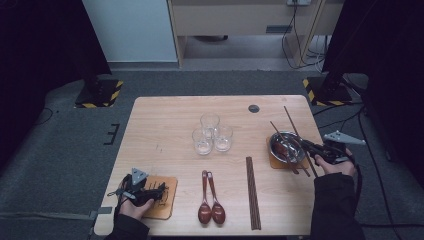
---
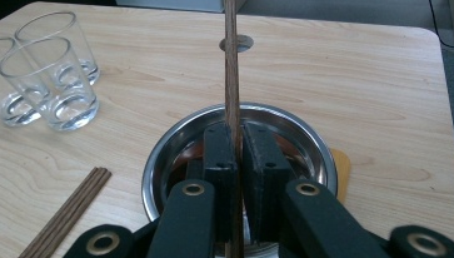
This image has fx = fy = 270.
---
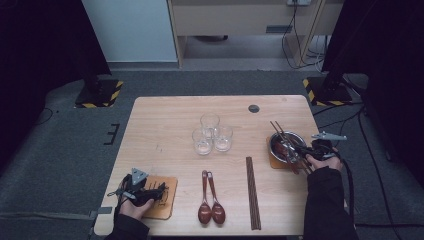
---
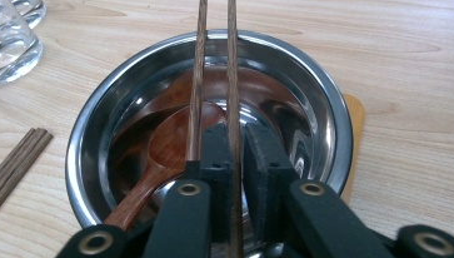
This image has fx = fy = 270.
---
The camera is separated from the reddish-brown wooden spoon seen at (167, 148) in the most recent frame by 151 millimetres.
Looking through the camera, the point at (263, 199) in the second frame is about 77 millimetres away.
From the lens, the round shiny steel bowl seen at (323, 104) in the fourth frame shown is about 133 millimetres away.
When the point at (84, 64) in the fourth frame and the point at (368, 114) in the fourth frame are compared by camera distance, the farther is the point at (84, 64) in the fourth frame.
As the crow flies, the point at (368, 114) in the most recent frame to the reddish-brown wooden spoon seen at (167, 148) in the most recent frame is 131 millimetres.
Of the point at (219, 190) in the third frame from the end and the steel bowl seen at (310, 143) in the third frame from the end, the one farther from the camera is the steel bowl seen at (310, 143) in the third frame from the end.
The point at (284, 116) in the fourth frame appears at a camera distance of 159 millimetres.
